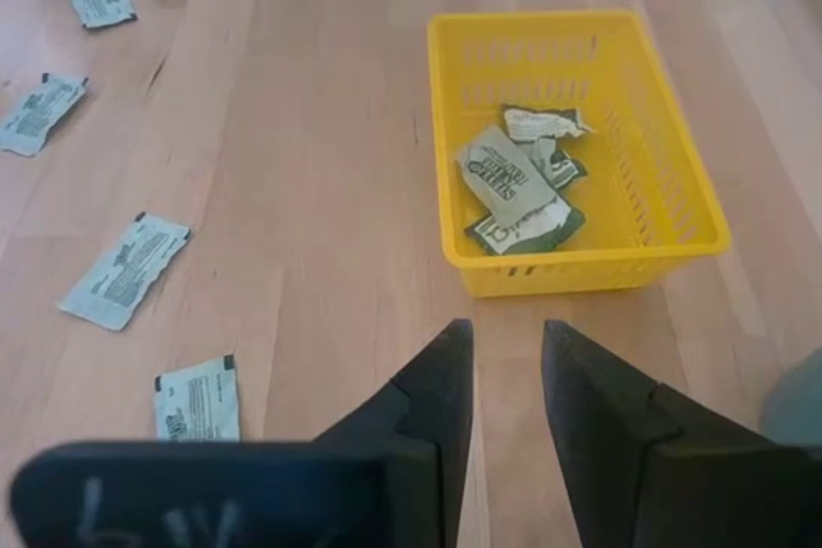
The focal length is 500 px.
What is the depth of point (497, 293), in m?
0.227
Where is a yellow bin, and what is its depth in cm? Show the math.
Location: (687, 181)
Edges: (436, 158), (693, 142)
Apparent size = √((693 - 436)² + (158 - 142)²) = 257 px
True size ≈ 11.3 cm
Distance from the camera = focal length · true size / apparent size = 500 · 11.3 / 257 = 22.0 cm
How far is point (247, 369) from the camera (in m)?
0.218
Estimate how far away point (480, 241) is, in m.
0.250
